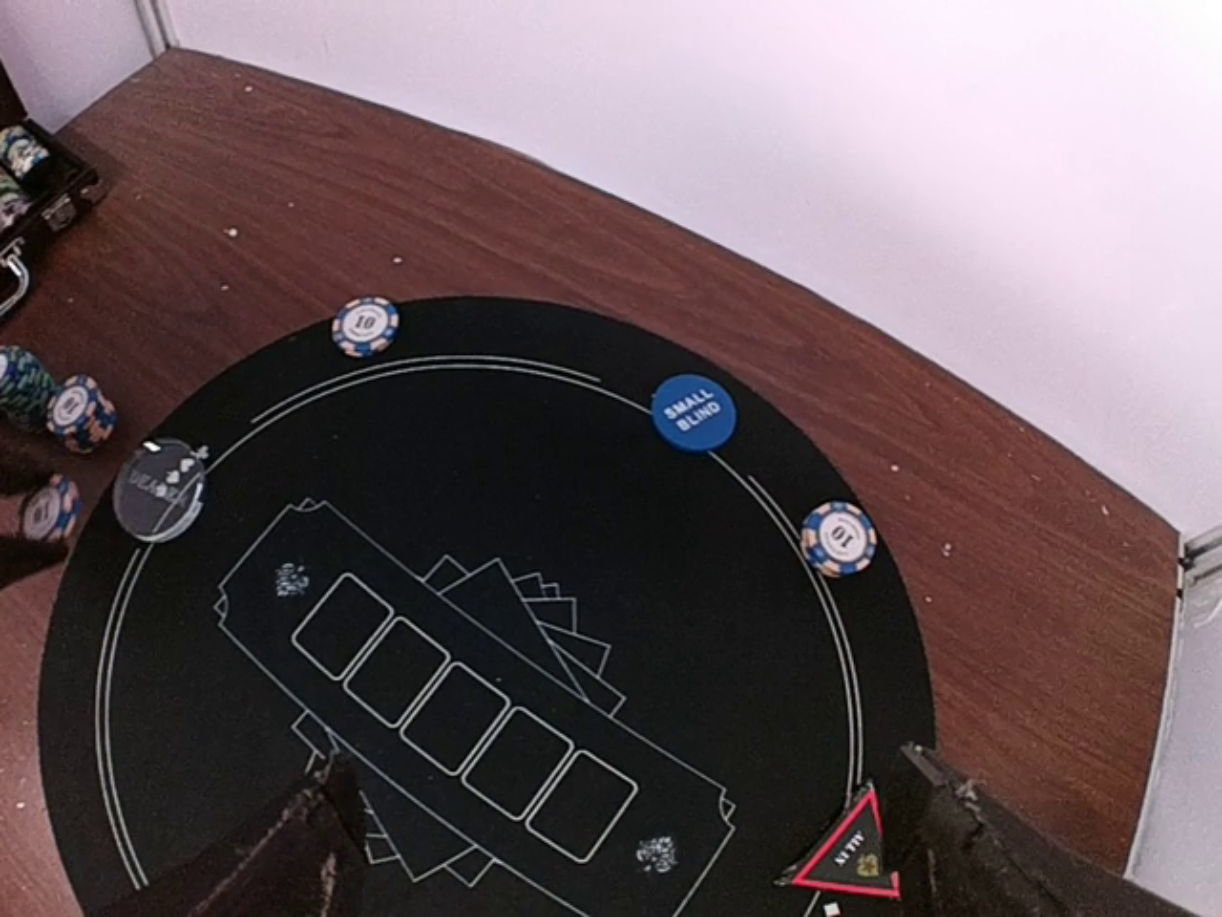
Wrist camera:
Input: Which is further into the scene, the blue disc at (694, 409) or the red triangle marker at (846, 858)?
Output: The blue disc
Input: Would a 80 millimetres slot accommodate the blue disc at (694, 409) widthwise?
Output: Yes
